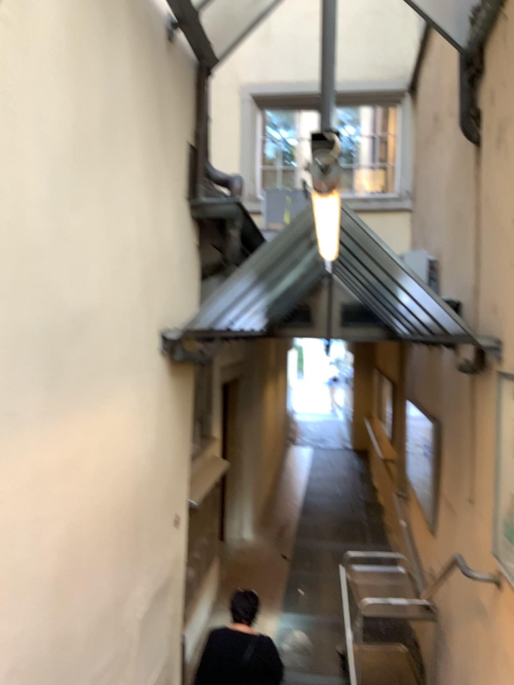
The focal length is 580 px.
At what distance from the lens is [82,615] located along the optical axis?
93.3 inches

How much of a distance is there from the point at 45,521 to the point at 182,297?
70.4 inches

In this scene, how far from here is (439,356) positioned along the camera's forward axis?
13.8 feet

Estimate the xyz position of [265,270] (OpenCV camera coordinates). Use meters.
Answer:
(0.04, -0.45, 3.71)

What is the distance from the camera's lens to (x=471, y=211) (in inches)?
138

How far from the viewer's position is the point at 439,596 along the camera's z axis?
4012 millimetres

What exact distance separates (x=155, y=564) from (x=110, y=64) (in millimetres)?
2623

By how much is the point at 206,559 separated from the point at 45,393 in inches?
135

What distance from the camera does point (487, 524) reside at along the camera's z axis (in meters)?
2.94

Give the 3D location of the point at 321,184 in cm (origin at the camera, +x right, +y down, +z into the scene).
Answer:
(14, -35, 131)

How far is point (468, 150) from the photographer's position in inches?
140

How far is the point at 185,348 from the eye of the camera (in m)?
3.54

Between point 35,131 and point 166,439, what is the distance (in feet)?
6.73

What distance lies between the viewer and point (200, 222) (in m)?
3.77

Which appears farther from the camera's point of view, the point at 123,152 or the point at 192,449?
the point at 192,449

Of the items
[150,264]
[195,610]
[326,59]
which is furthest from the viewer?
[195,610]

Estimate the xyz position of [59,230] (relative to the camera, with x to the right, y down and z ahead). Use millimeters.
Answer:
(-710, -394, 2053)

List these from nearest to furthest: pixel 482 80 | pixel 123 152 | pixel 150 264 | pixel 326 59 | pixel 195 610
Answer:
pixel 326 59 → pixel 123 152 → pixel 150 264 → pixel 482 80 → pixel 195 610

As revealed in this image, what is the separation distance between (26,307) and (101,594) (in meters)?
1.41

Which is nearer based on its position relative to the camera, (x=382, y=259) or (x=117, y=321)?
(x=117, y=321)

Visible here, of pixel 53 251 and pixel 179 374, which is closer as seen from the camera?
pixel 53 251

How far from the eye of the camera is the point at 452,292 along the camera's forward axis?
392 centimetres

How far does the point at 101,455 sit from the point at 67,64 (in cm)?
155
